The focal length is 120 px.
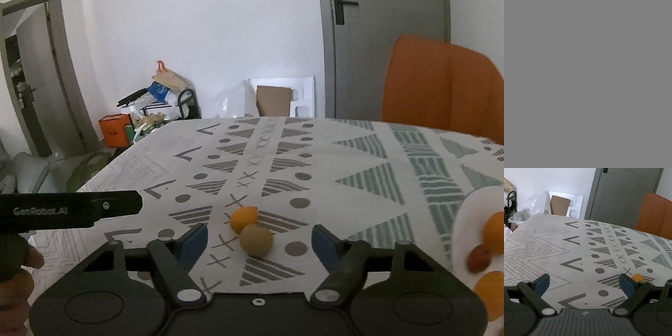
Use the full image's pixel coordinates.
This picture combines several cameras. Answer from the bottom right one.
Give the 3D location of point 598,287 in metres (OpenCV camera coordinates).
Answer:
(0.018, 0.062, 0.208)

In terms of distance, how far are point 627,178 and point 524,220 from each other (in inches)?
55.19

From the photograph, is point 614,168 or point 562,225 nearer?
point 562,225

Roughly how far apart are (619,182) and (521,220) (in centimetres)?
130.9

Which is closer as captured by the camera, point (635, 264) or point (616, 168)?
point (635, 264)

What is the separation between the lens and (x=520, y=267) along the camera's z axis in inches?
7.92

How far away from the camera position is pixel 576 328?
4.9cm

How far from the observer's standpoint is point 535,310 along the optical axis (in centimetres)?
6.2

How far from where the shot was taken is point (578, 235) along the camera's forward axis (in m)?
0.33

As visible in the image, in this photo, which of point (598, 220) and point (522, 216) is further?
point (598, 220)

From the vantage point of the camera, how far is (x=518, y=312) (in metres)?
0.05

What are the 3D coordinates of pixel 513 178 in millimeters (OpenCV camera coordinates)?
(-988, -969, 1214)

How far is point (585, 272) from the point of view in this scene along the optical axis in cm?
22.8

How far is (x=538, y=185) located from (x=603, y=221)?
1.02m

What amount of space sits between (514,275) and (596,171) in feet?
4.89

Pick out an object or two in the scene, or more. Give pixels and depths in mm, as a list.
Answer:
- small orange fruit (637,277): 229 mm
- grey door (630,178): 1313 mm

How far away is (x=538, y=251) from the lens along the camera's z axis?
0.25 meters

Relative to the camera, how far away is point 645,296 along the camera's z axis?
0.08 m
